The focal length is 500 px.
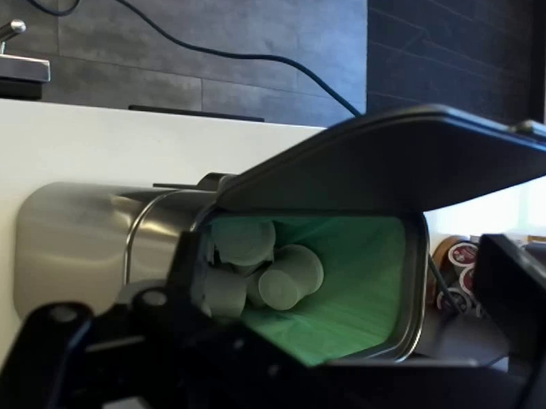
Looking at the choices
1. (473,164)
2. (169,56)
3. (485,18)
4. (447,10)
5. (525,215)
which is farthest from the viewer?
(485,18)

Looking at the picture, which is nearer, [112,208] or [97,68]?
[112,208]

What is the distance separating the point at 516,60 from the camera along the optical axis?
3.56 m

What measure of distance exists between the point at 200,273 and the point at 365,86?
7.361 feet

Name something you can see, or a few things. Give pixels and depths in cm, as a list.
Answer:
- green liner (353, 291): 44.3 cm

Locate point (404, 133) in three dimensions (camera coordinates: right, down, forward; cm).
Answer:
(4.6, -2.5, 18.2)

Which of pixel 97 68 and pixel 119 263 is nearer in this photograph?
pixel 119 263

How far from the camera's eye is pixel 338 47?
210.1cm

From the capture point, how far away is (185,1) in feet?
5.00

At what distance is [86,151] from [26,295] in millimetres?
126

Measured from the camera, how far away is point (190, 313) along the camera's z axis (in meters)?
0.11

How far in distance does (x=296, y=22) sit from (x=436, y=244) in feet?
4.13

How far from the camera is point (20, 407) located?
81 millimetres

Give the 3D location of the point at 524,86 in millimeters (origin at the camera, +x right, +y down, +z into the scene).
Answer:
(1777, -843, 3681)

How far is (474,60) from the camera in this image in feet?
10.08

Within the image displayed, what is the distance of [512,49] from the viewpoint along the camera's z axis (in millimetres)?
3487

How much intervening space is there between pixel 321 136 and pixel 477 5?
3323mm

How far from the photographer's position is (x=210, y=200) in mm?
250
